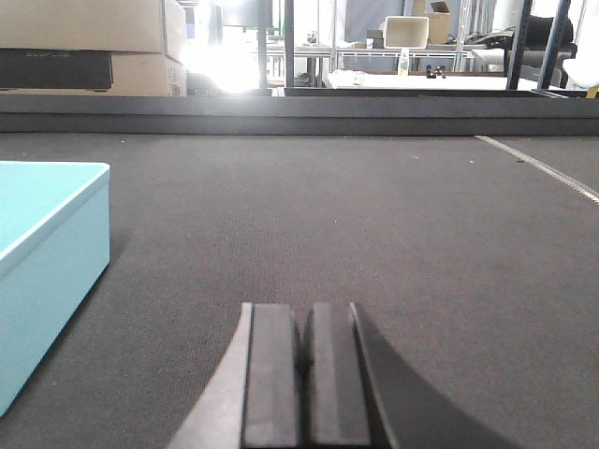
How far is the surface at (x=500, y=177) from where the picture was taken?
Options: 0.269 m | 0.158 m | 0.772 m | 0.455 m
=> 0.772 m
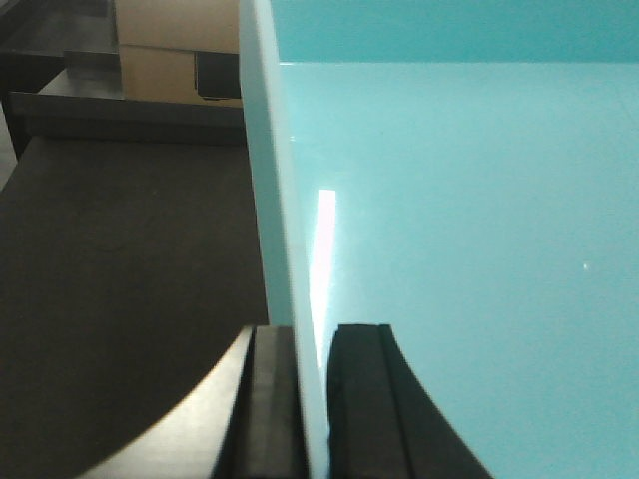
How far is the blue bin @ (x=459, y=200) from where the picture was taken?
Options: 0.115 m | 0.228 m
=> 0.228 m
